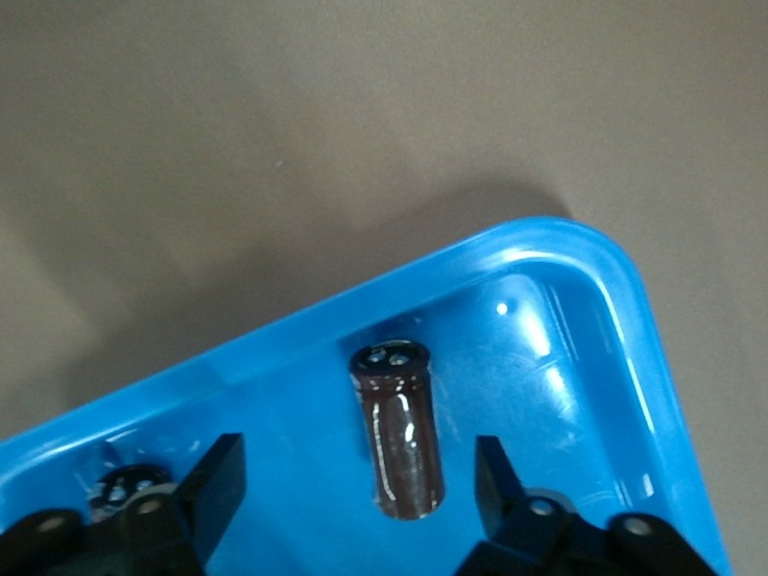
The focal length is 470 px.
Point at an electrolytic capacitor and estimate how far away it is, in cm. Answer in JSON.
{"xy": [399, 438], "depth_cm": 16.4}
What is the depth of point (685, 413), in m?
0.19
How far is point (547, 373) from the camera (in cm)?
18.4
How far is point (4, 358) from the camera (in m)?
0.19
